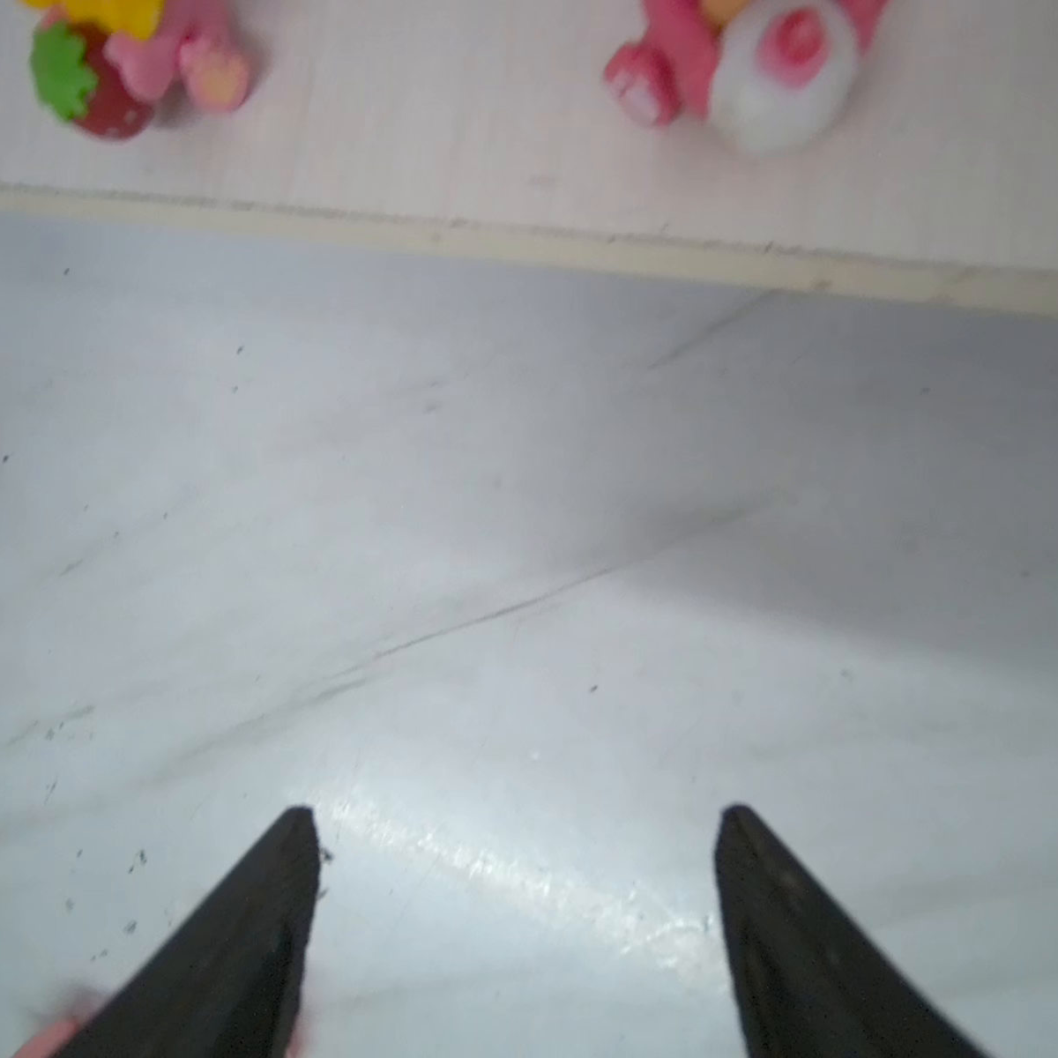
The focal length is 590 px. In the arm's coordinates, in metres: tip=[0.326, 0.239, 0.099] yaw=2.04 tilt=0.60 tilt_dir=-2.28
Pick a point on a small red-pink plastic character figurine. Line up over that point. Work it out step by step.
Small red-pink plastic character figurine: pixel (755, 63)
Where the gripper would land: (590, 711)
Gap right in the image ≈ 0.038 m
Gap up in the image ≈ 0.117 m
Image right, in the arm's axes = (cos(yaw), sin(yaw)) = (cos(2.04), sin(2.04)) = (-0.452, 0.892)
Image up, in the arm's axes = (-sin(yaw), cos(yaw)) = (-0.892, -0.452)
Move = gap right · image right + gap up · image up = 0.038 · (-0.452, 0.892) + 0.117 · (-0.892, -0.452) = (-0.122, -0.019) m
New position = tip + move = (0.326, 0.239) + (-0.122, -0.019) = (0.204, 0.220) m
Length of the move = √((-0.122)² + (-0.019)²) = 0.123 m
Lined up before moving (within 0.02 m)? 0.123 ≥ 0.02, so no
